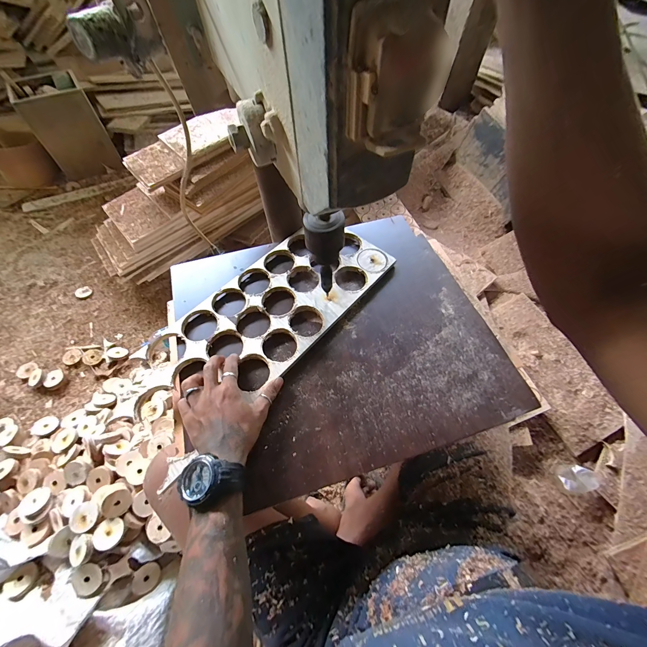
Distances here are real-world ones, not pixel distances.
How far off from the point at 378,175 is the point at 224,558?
358mm

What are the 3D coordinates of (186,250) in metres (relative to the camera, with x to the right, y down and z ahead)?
(-0.512, -0.272, 1.091)

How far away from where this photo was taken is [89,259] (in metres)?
1.156

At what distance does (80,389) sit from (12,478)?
0.812 feet

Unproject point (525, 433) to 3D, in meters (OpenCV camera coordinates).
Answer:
(0.538, 0.294, 0.780)

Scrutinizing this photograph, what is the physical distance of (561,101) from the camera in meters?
0.179

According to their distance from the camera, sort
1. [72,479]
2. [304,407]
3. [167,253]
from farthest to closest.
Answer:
[167,253]
[72,479]
[304,407]

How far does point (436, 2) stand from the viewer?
0.132 meters

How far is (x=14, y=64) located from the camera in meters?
1.631

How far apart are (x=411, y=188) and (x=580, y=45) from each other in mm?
1248

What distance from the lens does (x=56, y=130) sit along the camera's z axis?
119.6cm

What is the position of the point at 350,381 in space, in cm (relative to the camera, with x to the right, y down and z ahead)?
(4.1, 8.6, 43.7)

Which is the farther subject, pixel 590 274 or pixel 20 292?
pixel 20 292

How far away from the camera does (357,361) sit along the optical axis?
1.488 feet

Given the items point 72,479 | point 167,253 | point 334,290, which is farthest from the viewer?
point 167,253

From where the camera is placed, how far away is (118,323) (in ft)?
3.299

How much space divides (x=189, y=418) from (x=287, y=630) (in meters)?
0.298

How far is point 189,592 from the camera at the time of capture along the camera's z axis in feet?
0.848

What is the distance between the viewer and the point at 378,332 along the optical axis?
48.0 cm

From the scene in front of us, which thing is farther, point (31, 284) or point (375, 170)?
point (31, 284)

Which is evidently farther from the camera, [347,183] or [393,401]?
[393,401]

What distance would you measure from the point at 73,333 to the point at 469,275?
135.4 centimetres

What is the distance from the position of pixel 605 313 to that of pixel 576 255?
4.4 cm
